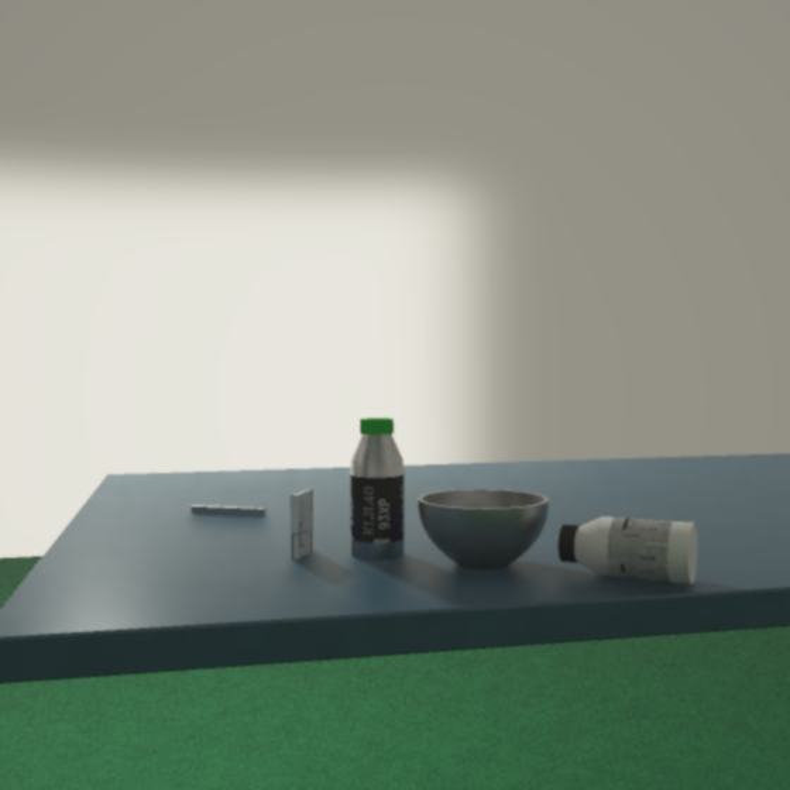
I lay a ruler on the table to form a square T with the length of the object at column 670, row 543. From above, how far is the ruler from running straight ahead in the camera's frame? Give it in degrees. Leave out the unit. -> 26
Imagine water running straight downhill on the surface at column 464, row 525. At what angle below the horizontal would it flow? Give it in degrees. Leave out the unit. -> 78
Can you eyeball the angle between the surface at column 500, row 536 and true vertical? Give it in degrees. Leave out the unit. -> 24
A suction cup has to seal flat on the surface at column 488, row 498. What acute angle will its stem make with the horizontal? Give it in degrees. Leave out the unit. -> 6
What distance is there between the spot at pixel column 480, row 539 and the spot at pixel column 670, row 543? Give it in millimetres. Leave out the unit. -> 144
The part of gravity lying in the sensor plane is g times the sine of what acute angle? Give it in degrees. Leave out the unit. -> 88
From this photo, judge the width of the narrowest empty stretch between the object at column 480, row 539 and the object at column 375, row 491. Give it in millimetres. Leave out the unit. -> 20
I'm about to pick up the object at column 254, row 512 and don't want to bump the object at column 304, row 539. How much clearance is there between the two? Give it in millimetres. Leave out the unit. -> 191
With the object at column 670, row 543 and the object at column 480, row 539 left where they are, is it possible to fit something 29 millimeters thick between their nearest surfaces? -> No
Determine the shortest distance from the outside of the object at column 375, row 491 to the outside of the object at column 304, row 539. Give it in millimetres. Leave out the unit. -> 38
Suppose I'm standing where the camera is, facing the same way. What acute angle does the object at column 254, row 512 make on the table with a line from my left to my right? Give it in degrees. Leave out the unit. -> 16
